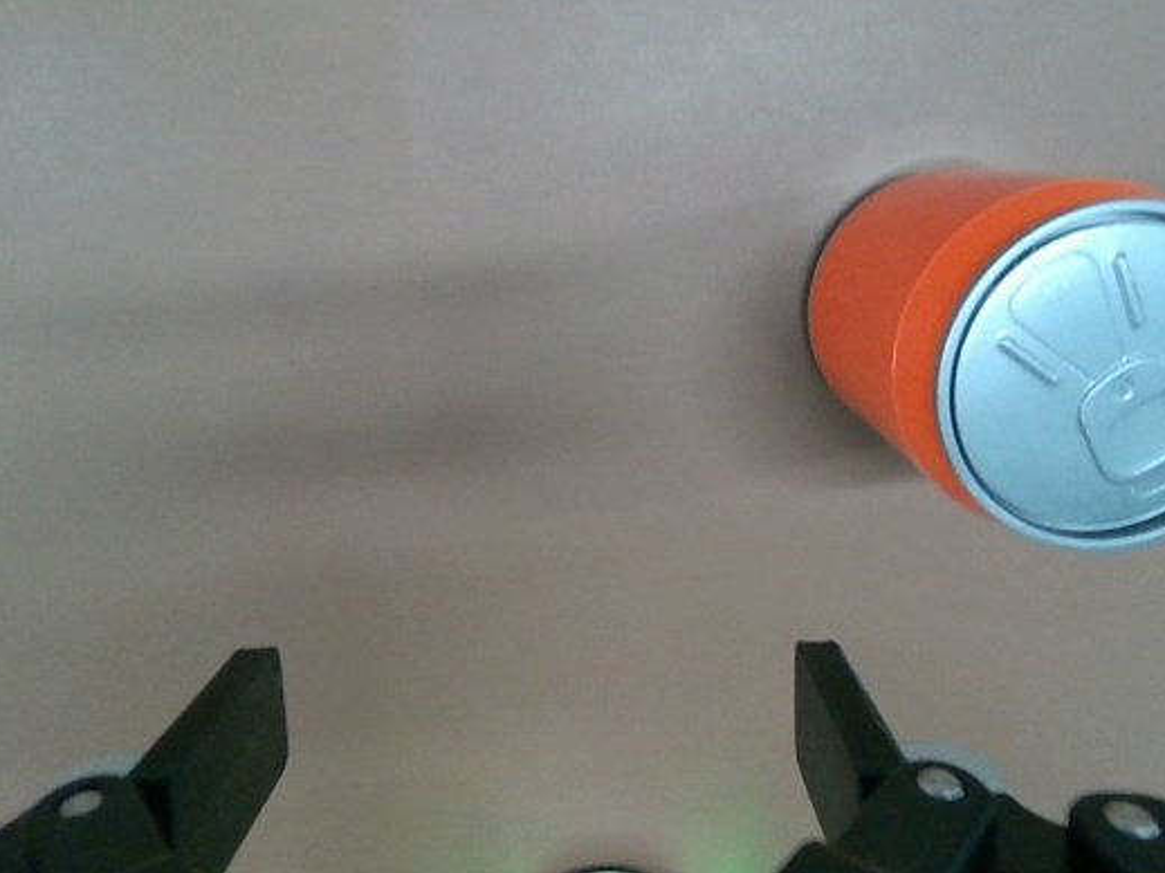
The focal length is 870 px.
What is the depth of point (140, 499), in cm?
61.4
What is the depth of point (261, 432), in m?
0.604
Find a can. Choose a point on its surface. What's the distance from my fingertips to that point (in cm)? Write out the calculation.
Where the fingertips would meet: at (541, 656), depth ≈ 16.4 cm
Can: at (1069, 346), depth ≈ 38.6 cm
Ahead = object depth - fingertip depth = 38.6 - 16.4 = 22.2 cm
Right of the fingertips ≈ 22.2 cm
Down from the fingertips ≈ -5.7 cm
Distance = √(ahead² + right² + down²) = √(22.2² + 22.2² + (-5.7)²) = 31.9 cm
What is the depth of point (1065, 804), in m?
0.677
